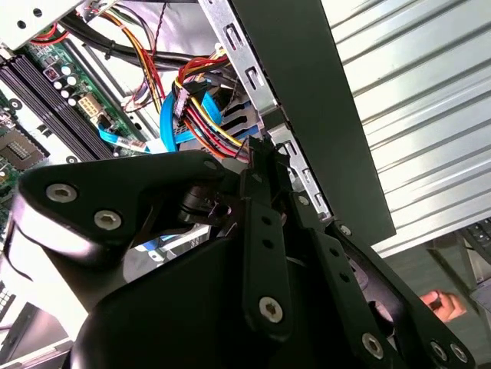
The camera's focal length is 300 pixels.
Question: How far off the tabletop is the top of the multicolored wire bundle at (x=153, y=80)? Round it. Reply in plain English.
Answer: It reaches 7 centimeters.

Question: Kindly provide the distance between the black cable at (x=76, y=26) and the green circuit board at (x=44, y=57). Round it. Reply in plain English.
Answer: roughly 9 centimeters

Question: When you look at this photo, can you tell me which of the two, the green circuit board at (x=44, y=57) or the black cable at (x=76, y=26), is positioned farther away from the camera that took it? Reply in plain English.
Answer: I think the green circuit board.

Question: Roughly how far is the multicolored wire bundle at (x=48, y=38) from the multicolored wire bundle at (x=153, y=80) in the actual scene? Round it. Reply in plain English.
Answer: approx 11 centimeters

